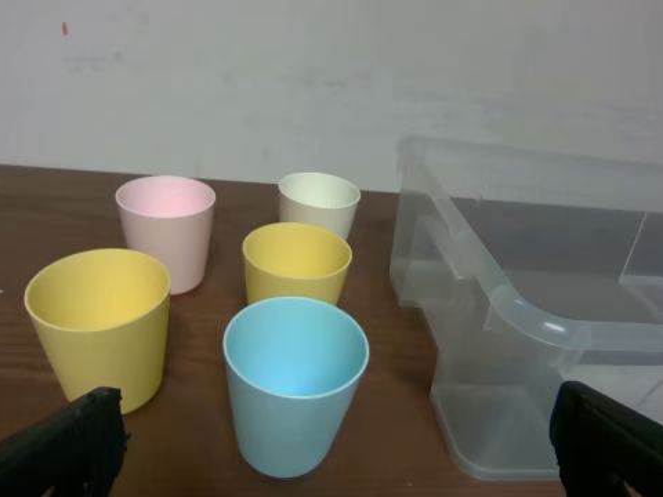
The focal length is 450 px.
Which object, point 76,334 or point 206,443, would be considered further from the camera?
point 206,443

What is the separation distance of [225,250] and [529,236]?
31.7cm

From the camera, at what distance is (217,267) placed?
42.6 cm

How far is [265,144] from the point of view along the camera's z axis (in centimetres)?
58.0

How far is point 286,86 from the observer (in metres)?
0.55

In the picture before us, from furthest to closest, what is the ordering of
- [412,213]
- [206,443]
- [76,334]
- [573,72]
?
[573,72], [412,213], [206,443], [76,334]

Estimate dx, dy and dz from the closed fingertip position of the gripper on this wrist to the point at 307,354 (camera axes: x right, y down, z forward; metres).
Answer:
(-0.014, 0.032, 0.183)

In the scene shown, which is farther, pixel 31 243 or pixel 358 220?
pixel 358 220

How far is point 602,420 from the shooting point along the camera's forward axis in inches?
3.06

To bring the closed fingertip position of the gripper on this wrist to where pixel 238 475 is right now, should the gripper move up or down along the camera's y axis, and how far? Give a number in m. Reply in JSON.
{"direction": "down", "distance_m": 0.096}

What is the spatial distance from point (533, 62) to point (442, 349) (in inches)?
17.61

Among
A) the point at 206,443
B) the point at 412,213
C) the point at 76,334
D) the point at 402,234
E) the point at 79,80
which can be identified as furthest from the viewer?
the point at 79,80

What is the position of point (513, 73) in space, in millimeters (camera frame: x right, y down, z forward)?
(231, -222, 569)

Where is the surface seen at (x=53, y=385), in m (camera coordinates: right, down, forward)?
(-0.181, 0.089, 0.287)

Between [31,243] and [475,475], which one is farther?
[31,243]

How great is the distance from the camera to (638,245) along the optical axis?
0.49 m

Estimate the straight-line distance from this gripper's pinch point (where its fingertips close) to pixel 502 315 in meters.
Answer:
0.12

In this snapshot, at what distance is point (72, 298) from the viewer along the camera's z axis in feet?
0.90

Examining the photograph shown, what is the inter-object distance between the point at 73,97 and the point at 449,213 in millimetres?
476

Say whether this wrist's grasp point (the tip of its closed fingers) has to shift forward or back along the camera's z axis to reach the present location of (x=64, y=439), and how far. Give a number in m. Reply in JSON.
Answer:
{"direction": "back", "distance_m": 0.021}

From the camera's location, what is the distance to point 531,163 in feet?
1.41

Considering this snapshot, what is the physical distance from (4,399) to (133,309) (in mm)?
90

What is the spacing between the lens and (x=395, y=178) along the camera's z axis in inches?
24.71

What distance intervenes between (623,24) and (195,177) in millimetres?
574

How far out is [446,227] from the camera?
0.27 m

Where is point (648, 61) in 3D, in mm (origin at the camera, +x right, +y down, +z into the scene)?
(413, -244, 581)

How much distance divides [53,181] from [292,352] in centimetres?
42.1
